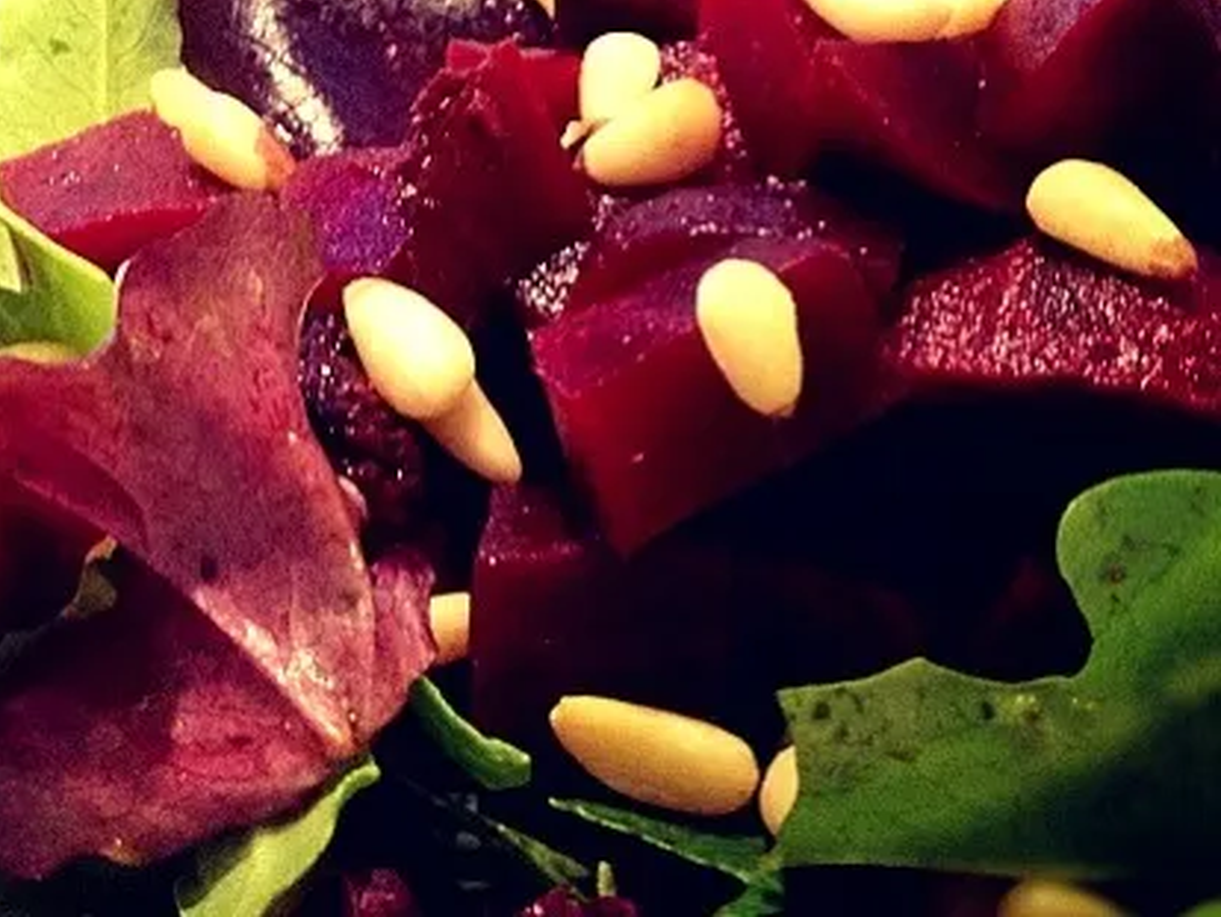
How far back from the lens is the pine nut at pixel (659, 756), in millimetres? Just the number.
246
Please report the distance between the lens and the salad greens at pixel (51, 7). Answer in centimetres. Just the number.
29
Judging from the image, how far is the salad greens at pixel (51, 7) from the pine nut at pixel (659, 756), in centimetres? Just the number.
9
